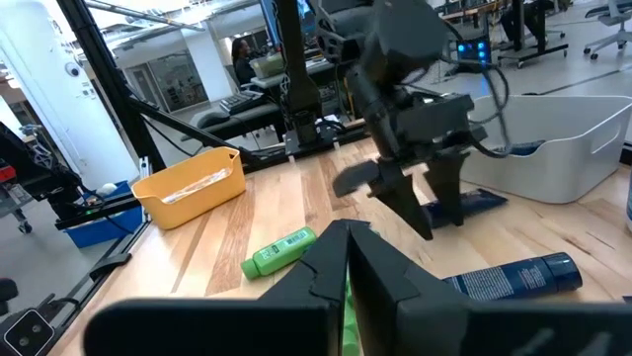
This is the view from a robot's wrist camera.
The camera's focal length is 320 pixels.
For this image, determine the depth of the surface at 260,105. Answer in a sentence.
The image puts the surface at 260,105 at a depth of 123.7 cm.
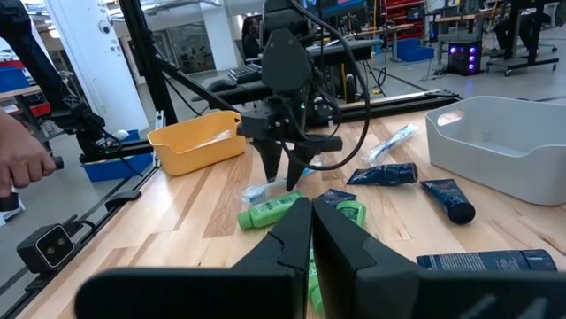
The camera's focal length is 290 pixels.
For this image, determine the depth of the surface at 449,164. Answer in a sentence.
The image puts the surface at 449,164 at a depth of 44.0 cm.
